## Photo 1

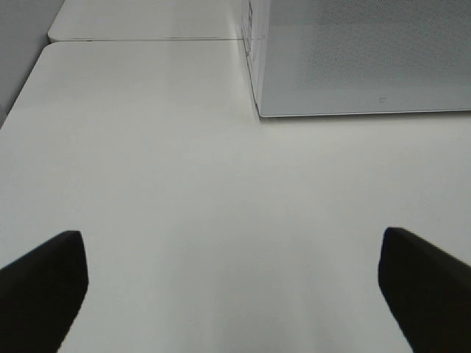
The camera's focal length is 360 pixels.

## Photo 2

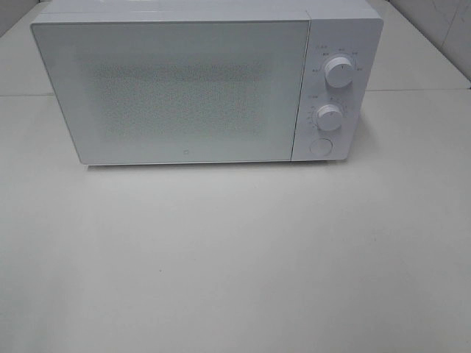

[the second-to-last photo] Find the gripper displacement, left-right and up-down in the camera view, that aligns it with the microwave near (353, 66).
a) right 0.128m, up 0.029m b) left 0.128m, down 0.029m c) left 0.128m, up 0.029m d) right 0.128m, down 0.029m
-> a)
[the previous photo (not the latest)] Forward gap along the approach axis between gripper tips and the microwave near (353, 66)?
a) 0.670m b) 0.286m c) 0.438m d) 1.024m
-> b)
